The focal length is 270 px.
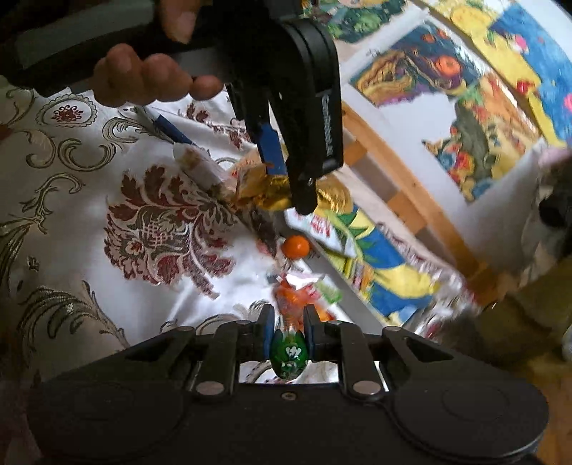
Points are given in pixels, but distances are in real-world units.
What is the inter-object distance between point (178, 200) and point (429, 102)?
0.73m

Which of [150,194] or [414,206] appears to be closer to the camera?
[150,194]

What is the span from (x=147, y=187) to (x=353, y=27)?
2.679ft

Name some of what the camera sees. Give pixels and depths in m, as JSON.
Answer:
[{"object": "orange-green wrapper", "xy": [307, 289], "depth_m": 0.293}, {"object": "small green wrapped candy", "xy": [289, 355], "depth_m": 0.104}, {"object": "gold foil packet", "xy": [271, 189], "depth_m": 0.197}, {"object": "orange ball", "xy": [296, 247], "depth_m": 0.330}]

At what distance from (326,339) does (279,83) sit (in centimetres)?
11.7

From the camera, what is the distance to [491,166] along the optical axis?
1.944 feet

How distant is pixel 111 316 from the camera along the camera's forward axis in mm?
159

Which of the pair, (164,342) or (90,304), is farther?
(90,304)

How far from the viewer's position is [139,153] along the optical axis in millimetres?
269

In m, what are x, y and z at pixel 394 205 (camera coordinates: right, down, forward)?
(0.291, -0.116, 0.692)

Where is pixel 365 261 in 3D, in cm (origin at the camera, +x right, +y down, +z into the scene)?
(14.0, 2.6, 47.7)

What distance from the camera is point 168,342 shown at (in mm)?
78

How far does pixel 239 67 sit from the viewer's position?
0.12 metres

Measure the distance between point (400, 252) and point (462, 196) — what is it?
1.071ft

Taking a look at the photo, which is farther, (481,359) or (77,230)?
(481,359)

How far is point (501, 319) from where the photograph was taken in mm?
302

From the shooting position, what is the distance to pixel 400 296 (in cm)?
45.0

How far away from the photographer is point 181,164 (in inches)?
11.84
